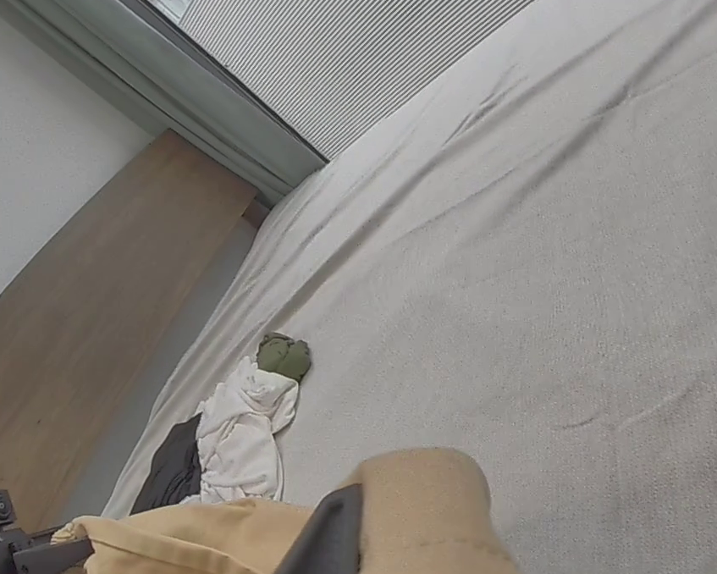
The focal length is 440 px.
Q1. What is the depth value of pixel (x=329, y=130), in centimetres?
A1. Its depth is about 136.6 cm.

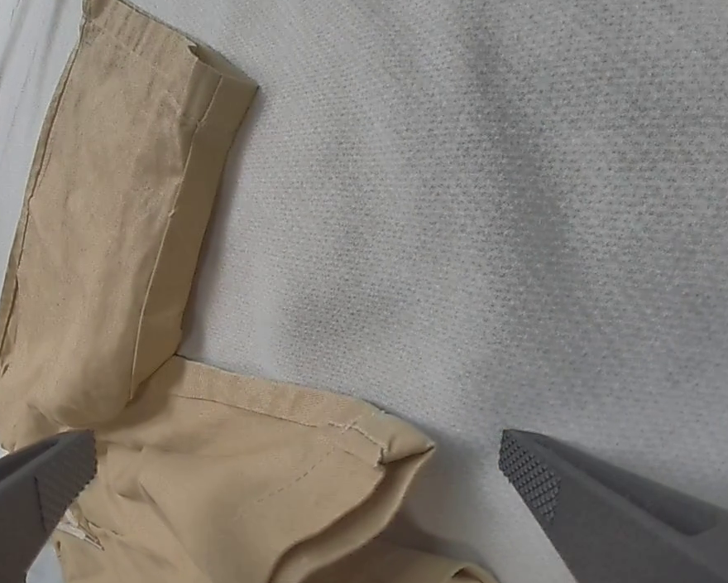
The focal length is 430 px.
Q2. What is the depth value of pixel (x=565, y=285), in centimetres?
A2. Its depth is about 9.5 cm.

